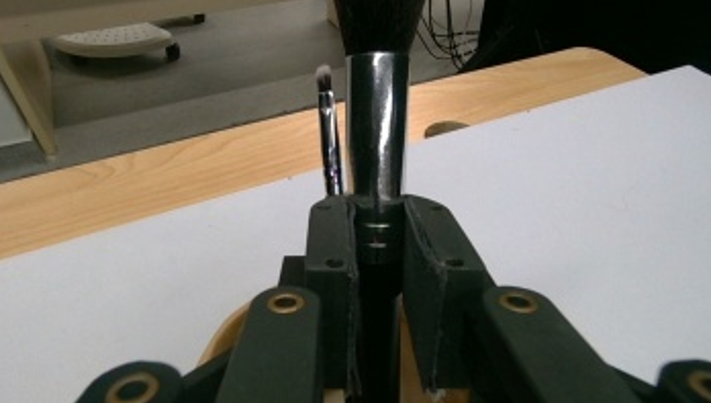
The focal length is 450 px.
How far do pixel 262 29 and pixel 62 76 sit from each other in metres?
0.793

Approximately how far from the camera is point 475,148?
317 millimetres

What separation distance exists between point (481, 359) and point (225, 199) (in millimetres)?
220

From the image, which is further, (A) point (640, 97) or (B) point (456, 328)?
(A) point (640, 97)

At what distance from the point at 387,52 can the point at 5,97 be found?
133.7 cm

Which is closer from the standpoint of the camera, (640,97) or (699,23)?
(640,97)

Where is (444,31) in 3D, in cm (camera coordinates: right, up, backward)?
(33.8, 65.1, -172.8)

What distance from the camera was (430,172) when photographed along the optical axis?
29.5 cm

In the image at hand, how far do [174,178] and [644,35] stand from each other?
1274 mm

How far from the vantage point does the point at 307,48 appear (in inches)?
69.78

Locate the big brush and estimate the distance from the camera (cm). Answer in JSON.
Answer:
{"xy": [378, 117], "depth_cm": 8.7}

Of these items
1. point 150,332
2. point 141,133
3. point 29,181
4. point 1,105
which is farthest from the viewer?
point 141,133

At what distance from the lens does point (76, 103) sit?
4.681 feet

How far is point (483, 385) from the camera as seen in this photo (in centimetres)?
6.9

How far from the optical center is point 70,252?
230 millimetres

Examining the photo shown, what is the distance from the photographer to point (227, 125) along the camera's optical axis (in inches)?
53.82

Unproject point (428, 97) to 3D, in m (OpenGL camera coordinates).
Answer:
(0.064, 0.093, -0.400)

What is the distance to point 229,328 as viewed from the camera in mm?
104
